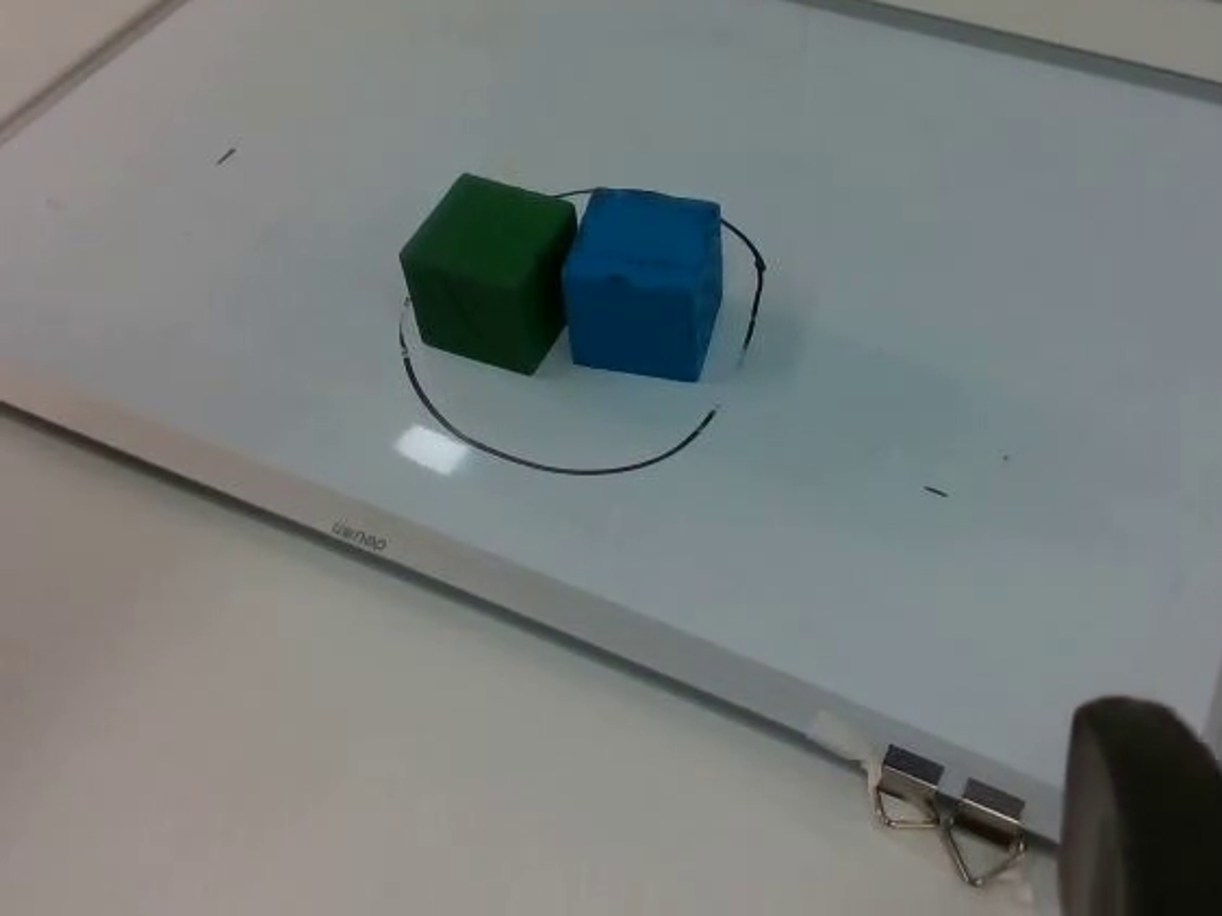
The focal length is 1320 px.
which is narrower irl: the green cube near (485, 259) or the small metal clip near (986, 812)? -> The small metal clip
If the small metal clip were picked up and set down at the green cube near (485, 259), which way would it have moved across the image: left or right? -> Left
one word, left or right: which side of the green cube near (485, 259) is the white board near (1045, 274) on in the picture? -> Right
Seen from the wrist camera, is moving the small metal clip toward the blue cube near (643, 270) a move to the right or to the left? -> Left
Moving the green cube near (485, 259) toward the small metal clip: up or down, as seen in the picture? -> Down
